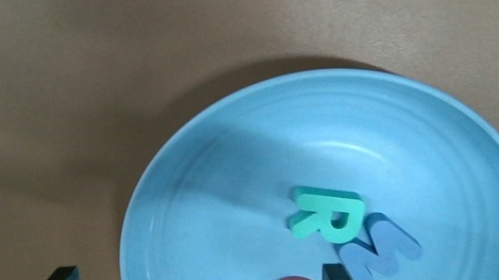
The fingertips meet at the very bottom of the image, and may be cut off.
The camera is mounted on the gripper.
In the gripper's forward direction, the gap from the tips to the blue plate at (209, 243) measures 4.7 centimeters.
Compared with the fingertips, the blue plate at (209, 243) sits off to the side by 0.1 centimeters right.
